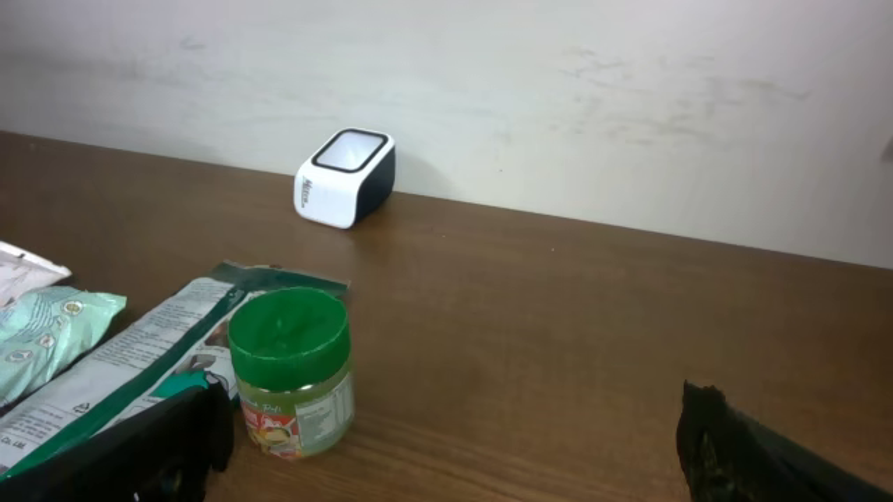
To guide a person at the camera from the green-lidded jar at (289, 328) to the pale green pouch at (53, 322), do I say go right or left? -> left
Suppose the picture is reflected across a vertical line. Would the green-lidded jar at (289, 328) then sit to the left or right of the pale green pouch at (53, 322)? -> left
